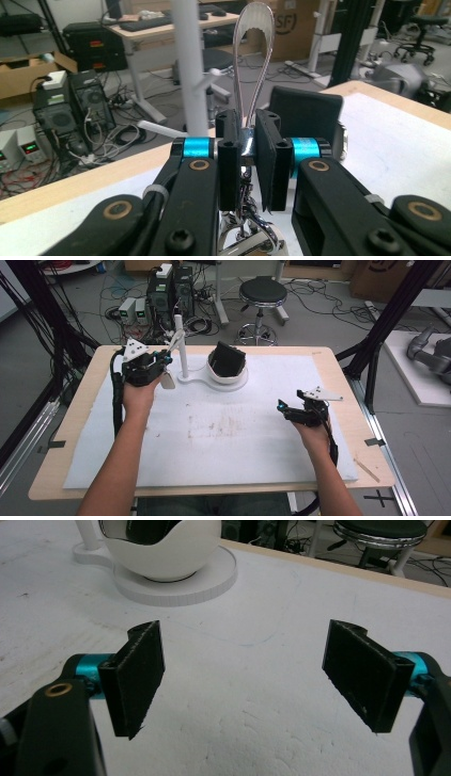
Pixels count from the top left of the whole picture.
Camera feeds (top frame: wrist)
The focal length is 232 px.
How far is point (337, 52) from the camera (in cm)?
152.3
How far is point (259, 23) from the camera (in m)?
0.16
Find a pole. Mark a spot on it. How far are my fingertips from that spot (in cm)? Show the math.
Where the fingertips would meet: pixel (245, 143), depth ≈ 11.4 cm
Pole: pixel (191, 64), depth ≈ 19.0 cm
Forward = object depth − fingertip depth = 19.0 − 11.4 = 7.6 cm
Right of the fingertips ≈ -3.8 cm
Down from the fingertips ≈ -6.0 cm
Straight-line distance = √(forward² + right² + down²) = √(7.6² + (-3.8)² + (-6.0)²) = 10.4 cm
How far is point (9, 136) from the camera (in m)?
1.31
